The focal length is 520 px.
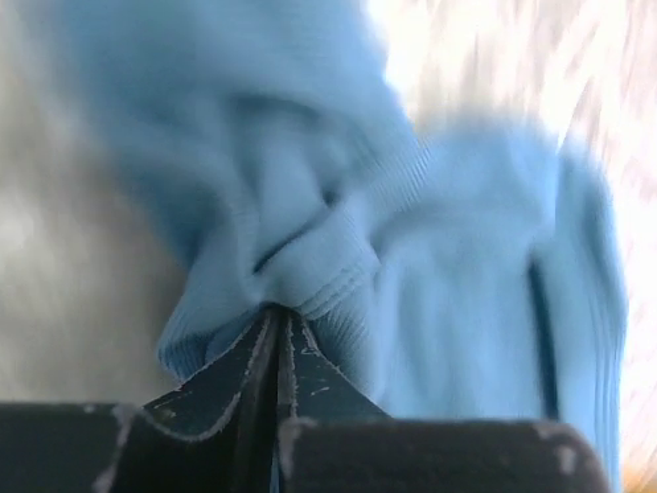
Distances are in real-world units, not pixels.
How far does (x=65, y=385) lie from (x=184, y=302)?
1.54 inches

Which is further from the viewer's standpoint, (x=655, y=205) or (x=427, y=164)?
(x=655, y=205)

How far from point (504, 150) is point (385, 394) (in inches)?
4.03

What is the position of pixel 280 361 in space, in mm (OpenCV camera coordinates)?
(-10, 23, 104)

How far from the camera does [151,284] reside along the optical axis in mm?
136

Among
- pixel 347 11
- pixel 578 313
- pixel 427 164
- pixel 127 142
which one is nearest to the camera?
pixel 127 142

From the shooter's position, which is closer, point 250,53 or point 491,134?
point 250,53

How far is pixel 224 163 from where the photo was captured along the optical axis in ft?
0.439

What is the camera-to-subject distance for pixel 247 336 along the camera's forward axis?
0.116m

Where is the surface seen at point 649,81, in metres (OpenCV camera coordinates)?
(0.155, -0.080, 0.258)

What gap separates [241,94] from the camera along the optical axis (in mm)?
133

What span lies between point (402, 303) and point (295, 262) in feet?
0.203

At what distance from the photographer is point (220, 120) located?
0.132 metres

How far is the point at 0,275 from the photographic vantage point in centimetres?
11.4

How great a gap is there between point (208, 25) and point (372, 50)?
5.3cm

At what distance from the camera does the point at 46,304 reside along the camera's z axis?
4.79 inches

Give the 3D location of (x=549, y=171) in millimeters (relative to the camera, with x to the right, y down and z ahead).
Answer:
(92, -32, 222)

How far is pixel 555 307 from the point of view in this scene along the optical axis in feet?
0.801

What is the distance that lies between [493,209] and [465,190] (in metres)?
0.019

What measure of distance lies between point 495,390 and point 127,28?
20.2 cm

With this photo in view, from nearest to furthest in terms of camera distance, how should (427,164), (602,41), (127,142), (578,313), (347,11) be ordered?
(127,142) → (347,11) → (427,164) → (602,41) → (578,313)

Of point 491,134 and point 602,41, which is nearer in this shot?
point 491,134

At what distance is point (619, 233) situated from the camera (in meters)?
0.292
